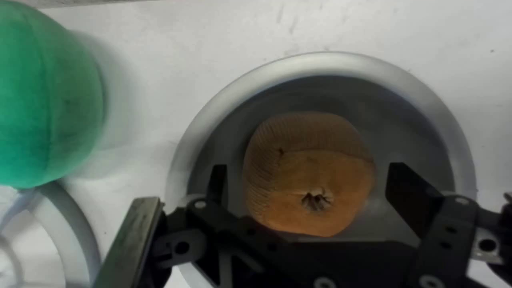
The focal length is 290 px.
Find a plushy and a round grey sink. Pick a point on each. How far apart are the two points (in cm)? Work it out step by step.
Plushy: pixel (307, 180), depth ≈ 13.8 cm
Round grey sink: pixel (332, 63), depth ≈ 13.8 cm
Offset in the image plane ≈ 5.6 cm
Depth offset = 13.8 - 13.8 = 0.0 cm
Total distance = √(offset in the image plane² + depth offset²) = √(5.6² + 0.0²) = 5.6 cm
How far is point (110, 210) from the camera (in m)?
0.154
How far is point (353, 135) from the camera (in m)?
0.142
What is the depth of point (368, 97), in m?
0.145
